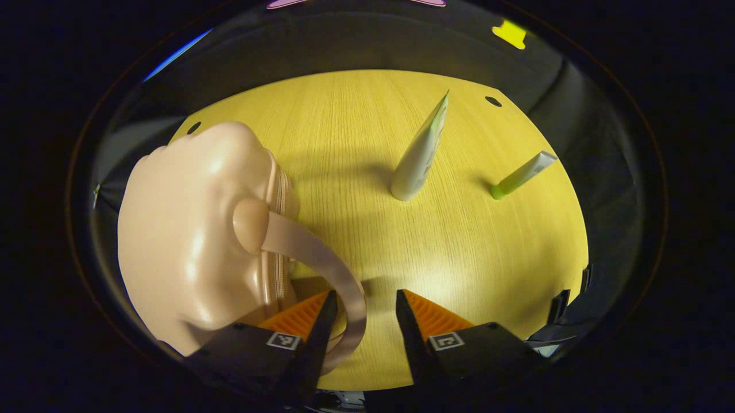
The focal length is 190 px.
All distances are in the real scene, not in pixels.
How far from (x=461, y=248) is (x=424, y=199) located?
0.084m

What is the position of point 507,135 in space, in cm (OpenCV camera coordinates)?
(31.2, -18.7, 28.8)

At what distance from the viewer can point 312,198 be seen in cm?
22.1

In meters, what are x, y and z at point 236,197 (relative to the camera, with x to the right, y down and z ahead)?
(-0.077, -0.008, 0.089)

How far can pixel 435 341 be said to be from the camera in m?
0.060

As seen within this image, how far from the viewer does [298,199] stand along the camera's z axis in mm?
216

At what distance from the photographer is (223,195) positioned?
0.265ft

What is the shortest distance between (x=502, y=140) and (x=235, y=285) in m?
0.466

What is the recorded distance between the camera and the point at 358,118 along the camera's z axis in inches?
10.85

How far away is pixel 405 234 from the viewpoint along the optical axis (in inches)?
8.14

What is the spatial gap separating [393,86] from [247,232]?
0.424 meters

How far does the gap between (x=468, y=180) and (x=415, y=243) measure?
5.34 inches

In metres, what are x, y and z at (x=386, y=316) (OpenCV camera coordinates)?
(0.021, 0.135, 0.171)

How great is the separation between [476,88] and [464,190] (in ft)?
1.424

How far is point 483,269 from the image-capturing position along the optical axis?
190mm

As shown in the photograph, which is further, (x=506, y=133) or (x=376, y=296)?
(x=506, y=133)

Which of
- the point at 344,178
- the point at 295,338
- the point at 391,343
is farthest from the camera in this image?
the point at 344,178

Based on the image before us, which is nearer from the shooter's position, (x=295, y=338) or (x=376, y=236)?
(x=295, y=338)

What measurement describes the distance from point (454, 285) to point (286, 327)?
0.610 feet

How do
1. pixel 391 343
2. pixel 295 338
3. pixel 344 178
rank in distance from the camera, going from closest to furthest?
pixel 295 338 < pixel 391 343 < pixel 344 178

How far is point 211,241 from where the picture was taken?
6.9cm

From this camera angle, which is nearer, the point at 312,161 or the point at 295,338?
the point at 295,338

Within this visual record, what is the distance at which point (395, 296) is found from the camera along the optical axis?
180 millimetres
